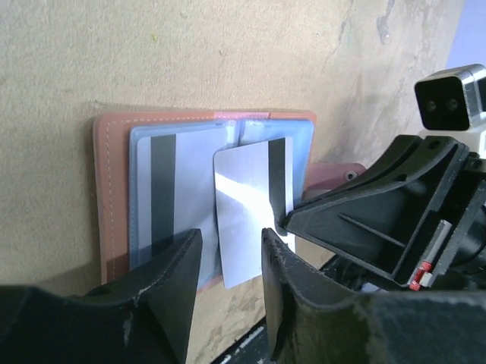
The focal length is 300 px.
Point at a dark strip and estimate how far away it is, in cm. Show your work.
Pixel: (162, 148)
Endpoints: (151, 195), (174, 195)
Apparent span = 174 - 151 = 23 px
Actual span ~ 1.0 cm
Depth = focal length * actual span / apparent span = 300 * 1.0 / 23 = 13.0 cm
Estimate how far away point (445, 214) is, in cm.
19.5
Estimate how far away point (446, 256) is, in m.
0.18
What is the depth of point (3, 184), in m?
0.09
